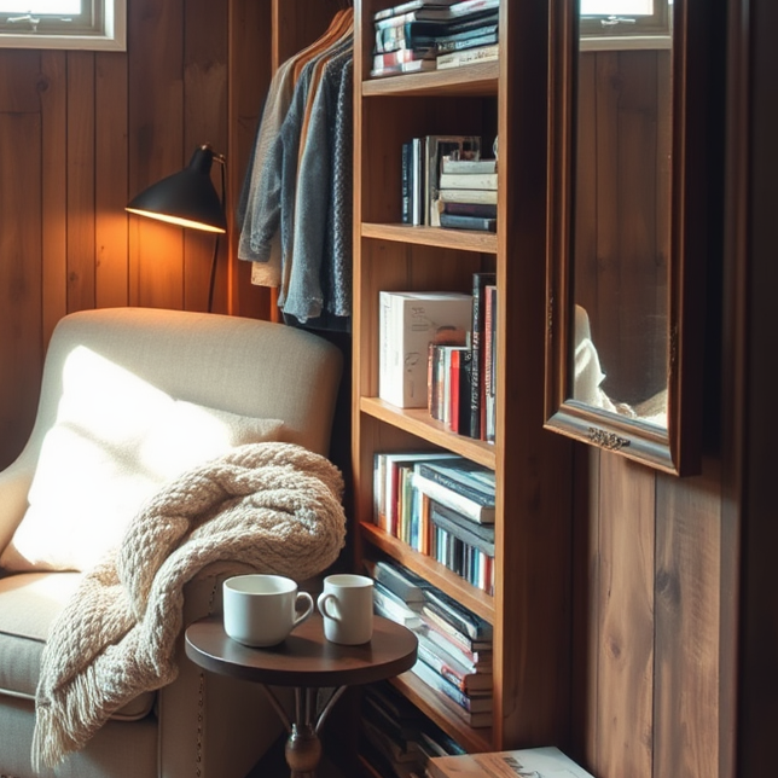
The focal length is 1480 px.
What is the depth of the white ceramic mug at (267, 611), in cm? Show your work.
Opposite edges: (222, 609), (313, 609)
Real size ≈ 14.3 cm
Size in pixels = 313 − 222 = 91 px
Distance from the camera = focal length × real size ÷ size in pixels = 1480 × 14.3 ÷ 91 = 232.6 cm
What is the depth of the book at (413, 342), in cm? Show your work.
Opposite edges: (423, 292), (423, 408)
Real size ≈ 22.4 cm
Size in pixels = 408 − 292 = 116 px
Distance from the camera = focal length × real size ÷ size in pixels = 1480 × 22.4 ÷ 116 = 285.8 cm
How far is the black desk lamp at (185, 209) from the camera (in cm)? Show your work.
Opposite edges: (127, 205), (211, 311)
Real size ≈ 32.2 cm
Size in pixels = √((211 − 127)² + (311 − 205)²) = 135 px
Distance from the camera = focal length × real size ÷ size in pixels = 1480 × 32.2 ÷ 135 = 353.0 cm
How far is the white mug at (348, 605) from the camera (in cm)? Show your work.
Opposite edges: (345, 573), (345, 644)
Real size ≈ 11.4 cm
Size in pixels = 644 − 573 = 71 px
Distance from the camera = focal length × real size ÷ size in pixels = 1480 × 11.4 ÷ 71 = 237.6 cm
